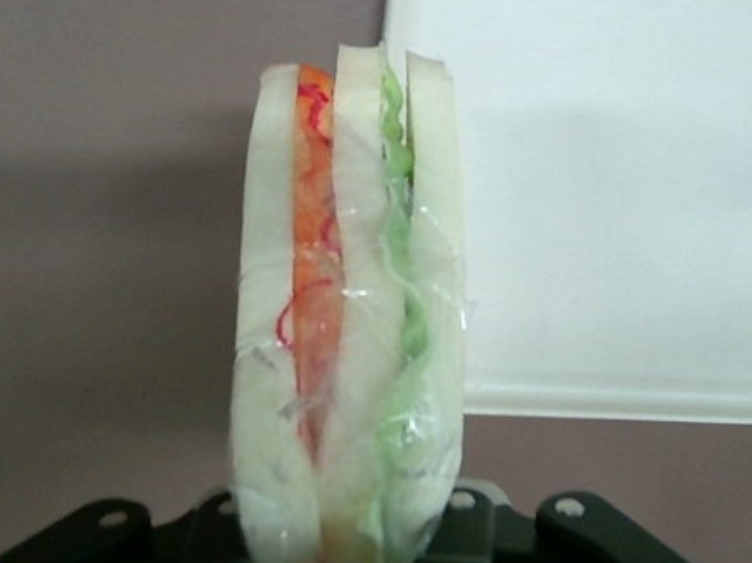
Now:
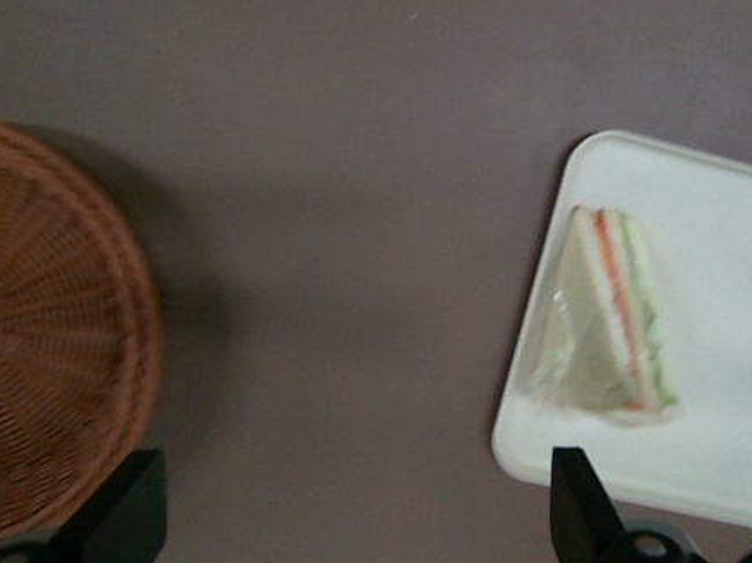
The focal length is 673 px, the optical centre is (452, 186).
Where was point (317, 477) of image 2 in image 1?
[79, 452]
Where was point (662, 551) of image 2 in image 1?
on the gripper
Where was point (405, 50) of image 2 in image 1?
out of view
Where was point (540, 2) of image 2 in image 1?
out of view
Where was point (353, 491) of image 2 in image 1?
[144, 464]
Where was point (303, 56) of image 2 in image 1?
out of view
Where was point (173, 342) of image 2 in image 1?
out of view
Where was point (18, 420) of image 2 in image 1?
out of view
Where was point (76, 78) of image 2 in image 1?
out of view
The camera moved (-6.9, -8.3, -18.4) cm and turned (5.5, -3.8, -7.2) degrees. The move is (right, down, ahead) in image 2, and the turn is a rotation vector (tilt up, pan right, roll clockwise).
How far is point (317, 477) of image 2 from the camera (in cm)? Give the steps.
In image 1: (79, 452)
Lens distortion: small
Corrected for the turn = (79, 452) rotated by (-5.5, 3.8, 7.2) degrees = (88, 471)
Parallax in x = 88 - 317 = -229 px
Pixels from centre = 88 - 452 = -364 px
Depth = (focal length · move right - pixels from centre · move ahead) / parallax = (673 · (-6.9) - (-364) · (-18.4)) / (-229) = (-4643.7 - 6697.6) / (-229) = -11341.3 / (-229) = 49.5 cm
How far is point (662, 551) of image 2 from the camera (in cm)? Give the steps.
In image 1: it moves with the camera, so can't triangulate
Depth by eye ≈ 10.0 cm
